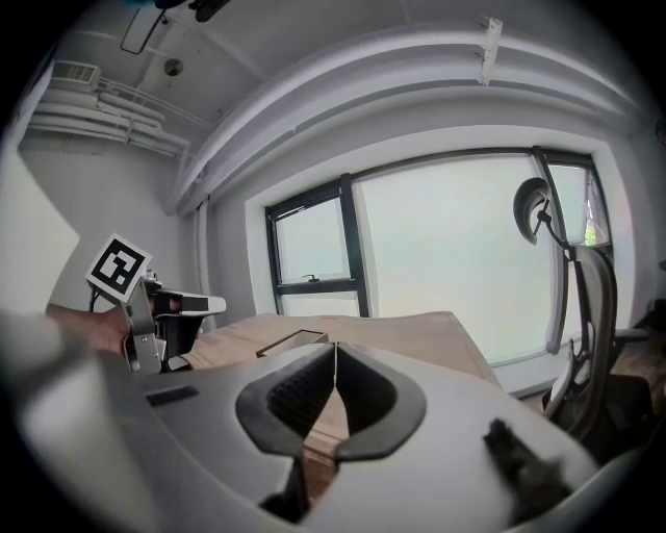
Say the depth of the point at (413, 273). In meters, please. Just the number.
1.107
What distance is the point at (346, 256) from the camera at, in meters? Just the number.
1.335
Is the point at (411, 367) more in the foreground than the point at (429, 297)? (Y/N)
Y
